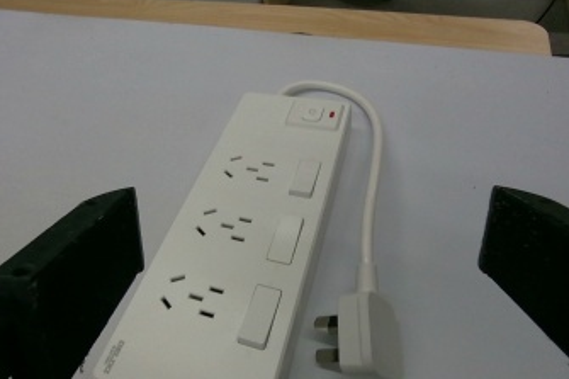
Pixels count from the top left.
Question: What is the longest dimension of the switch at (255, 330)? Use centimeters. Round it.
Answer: 3 cm

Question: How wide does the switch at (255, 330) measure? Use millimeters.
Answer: 13 mm

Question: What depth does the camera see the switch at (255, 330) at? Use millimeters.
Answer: 174 mm

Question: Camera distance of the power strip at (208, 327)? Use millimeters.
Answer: 179 mm

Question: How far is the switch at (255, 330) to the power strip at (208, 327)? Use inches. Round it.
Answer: 1 in

